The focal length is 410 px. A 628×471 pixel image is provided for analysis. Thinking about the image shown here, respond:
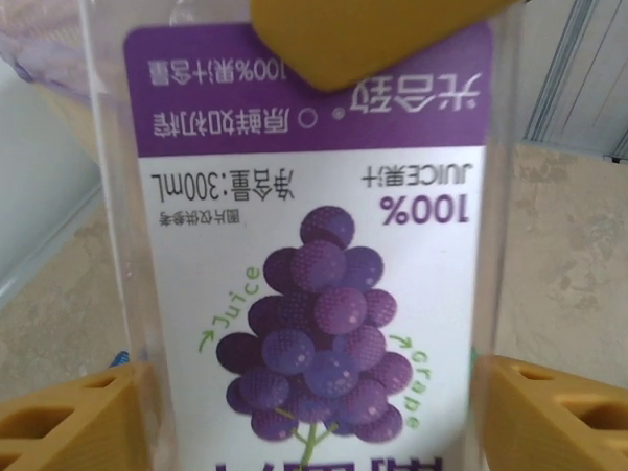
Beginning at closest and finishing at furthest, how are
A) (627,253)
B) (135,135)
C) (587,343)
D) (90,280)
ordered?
(135,135), (587,343), (627,253), (90,280)

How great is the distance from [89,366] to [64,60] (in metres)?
0.335

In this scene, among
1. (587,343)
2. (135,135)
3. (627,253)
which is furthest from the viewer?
(627,253)

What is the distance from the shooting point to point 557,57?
50.8 cm

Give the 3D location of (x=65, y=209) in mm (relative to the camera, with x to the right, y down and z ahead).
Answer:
(-395, -42, 637)

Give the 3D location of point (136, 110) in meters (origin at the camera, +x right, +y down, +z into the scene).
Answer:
(-0.026, -0.019, 0.059)

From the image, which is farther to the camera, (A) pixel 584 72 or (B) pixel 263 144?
(A) pixel 584 72

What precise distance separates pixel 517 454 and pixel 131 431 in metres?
0.074

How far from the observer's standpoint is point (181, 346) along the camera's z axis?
2.74 inches

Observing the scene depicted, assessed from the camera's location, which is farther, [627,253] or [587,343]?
[627,253]

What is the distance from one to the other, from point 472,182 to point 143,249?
53 mm

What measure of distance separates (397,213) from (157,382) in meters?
0.053

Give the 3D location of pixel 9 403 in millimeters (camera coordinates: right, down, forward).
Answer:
(-54, 30, 72)

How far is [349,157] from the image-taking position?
0.200ft

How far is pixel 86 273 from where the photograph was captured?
50.0 centimetres

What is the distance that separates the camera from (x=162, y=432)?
0.077 m

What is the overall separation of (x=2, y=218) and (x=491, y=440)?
668 mm

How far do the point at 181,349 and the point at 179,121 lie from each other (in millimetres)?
38

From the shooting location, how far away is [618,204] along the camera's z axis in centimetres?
47.0

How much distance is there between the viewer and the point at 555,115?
22.27 inches

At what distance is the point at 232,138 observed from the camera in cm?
6.0

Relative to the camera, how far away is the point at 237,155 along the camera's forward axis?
0.201 feet

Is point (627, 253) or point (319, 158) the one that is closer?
point (319, 158)
